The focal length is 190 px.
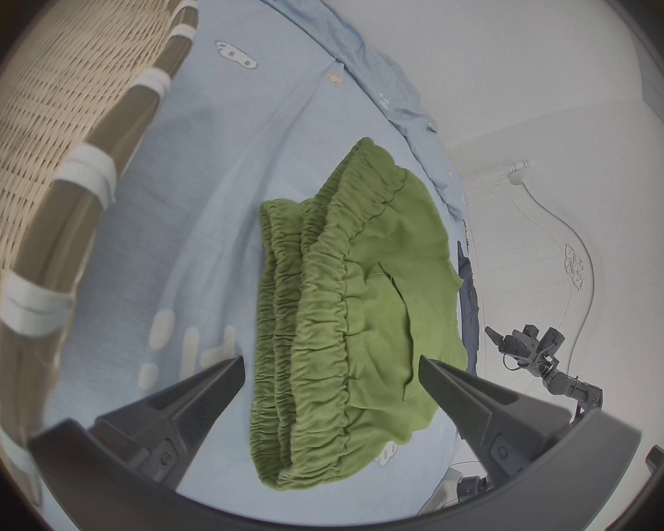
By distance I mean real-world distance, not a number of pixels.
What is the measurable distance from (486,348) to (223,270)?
109.5 cm

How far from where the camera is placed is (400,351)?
0.119 meters

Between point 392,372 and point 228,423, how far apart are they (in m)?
0.099

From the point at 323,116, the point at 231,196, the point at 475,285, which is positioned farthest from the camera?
the point at 475,285

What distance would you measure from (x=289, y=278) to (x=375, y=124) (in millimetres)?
364

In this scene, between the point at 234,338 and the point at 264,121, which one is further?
the point at 264,121

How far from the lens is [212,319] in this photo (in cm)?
8.1

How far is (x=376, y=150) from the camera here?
0.299 ft

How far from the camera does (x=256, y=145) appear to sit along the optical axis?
0.380ft

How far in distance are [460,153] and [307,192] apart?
5.809 ft

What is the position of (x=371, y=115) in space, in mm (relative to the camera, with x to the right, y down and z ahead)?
(76, -290, 308)

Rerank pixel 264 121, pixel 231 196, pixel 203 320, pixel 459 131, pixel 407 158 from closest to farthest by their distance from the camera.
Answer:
pixel 203 320
pixel 231 196
pixel 264 121
pixel 407 158
pixel 459 131

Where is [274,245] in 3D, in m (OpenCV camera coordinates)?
(-0.030, -0.011, 0.096)

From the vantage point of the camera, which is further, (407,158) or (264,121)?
(407,158)

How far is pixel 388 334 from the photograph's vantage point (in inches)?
4.59

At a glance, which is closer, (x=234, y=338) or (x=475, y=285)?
(x=234, y=338)

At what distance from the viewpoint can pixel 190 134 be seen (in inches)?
3.31

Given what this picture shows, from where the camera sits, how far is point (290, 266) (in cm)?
9.4

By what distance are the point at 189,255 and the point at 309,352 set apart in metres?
0.071

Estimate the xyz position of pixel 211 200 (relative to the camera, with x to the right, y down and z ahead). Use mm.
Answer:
(-65, -35, 89)

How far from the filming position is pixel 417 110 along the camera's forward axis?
0.439 m

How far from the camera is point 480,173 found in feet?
3.489

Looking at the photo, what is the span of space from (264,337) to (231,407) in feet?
0.136
